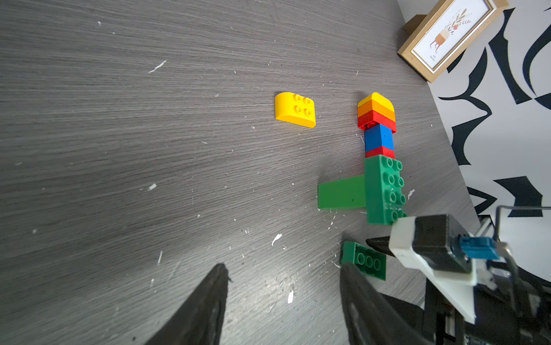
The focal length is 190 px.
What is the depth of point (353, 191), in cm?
21.4
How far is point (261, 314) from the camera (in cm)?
19.1
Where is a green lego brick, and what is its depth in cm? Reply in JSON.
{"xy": [370, 260], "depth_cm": 25.4}
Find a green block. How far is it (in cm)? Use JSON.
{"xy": [341, 193], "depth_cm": 22.7}
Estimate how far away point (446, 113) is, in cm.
58.7
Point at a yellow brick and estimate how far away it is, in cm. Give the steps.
Position in the image: (295, 111)
Opposite edges: (275, 103), (314, 113)
Span in the image = sqrt((314 - 275)^2 + (113 - 103)^2) = 40 px
True span: about 5.6 cm
Depth = focal length * true span / span in the image = 190 * 5.6 / 40 = 26.6 cm
